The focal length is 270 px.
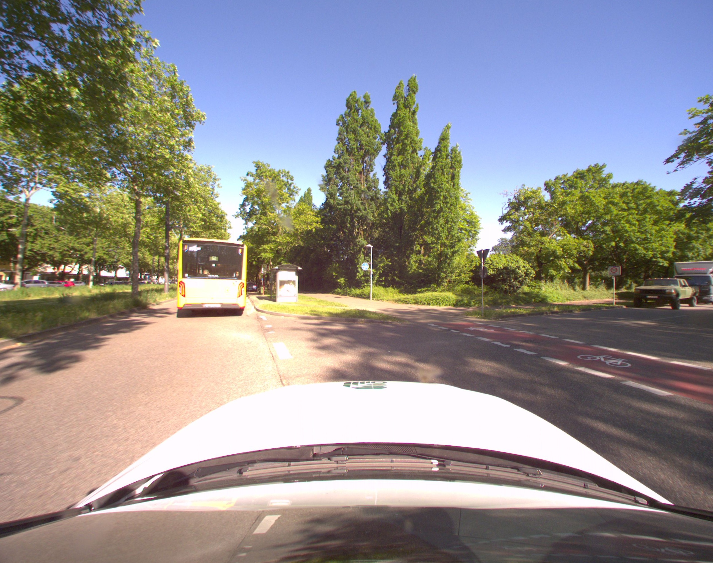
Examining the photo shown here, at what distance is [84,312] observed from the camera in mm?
9992

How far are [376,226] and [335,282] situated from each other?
9.17m

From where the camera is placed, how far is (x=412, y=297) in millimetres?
19011

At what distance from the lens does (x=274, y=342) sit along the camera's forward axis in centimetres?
669

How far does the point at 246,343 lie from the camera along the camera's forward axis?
21.6 ft

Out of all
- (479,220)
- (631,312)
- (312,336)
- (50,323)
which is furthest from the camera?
(479,220)

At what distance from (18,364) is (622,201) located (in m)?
36.9

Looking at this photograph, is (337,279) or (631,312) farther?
(337,279)

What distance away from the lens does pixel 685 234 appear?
2881cm

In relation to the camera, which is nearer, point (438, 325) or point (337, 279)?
point (438, 325)

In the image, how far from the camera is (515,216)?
22.2 meters

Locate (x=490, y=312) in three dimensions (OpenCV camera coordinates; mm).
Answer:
(6497, 1643, 13411)

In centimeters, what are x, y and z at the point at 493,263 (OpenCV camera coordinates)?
(1031, -130, 2081)

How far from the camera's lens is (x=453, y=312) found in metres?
14.3

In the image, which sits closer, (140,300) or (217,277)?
(217,277)

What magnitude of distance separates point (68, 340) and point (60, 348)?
3.52 feet

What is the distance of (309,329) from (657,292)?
23.6 meters

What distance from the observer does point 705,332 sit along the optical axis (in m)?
8.91

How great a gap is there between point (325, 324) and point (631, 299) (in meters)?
28.1

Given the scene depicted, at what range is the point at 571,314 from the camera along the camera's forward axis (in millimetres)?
14334

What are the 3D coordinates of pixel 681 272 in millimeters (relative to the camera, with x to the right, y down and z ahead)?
(27951, -679, 23282)

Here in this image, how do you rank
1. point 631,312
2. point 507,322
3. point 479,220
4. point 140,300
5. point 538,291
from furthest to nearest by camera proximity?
point 479,220, point 538,291, point 631,312, point 140,300, point 507,322

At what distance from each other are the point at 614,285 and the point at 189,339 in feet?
135
